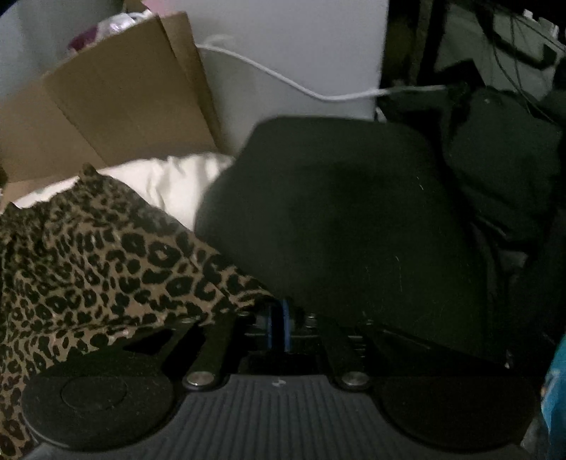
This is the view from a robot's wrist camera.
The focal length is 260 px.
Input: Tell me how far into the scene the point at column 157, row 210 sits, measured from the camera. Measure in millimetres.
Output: That's 255 millimetres.
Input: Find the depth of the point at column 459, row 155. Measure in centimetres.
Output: I'd estimate 21.8 centimetres.
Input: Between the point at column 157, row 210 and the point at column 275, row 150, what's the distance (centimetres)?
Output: About 13.8 centimetres.
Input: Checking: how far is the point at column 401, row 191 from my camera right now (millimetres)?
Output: About 231 millimetres.
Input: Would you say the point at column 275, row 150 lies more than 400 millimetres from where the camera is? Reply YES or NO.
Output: NO
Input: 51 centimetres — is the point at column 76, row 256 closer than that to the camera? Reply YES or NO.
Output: YES
